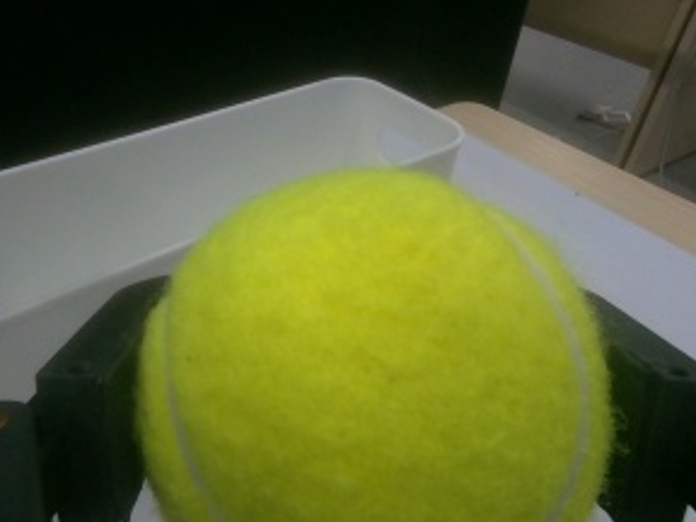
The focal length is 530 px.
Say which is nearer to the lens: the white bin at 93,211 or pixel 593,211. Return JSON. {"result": "white bin at 93,211"}
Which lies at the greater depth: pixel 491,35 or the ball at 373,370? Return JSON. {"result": "pixel 491,35"}
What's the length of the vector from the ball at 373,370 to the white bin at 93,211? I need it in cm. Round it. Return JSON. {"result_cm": 24}
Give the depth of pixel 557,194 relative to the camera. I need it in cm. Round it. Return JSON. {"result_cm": 41}
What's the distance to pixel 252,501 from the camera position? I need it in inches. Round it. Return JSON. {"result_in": 2}
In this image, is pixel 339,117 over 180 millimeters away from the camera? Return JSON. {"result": true}
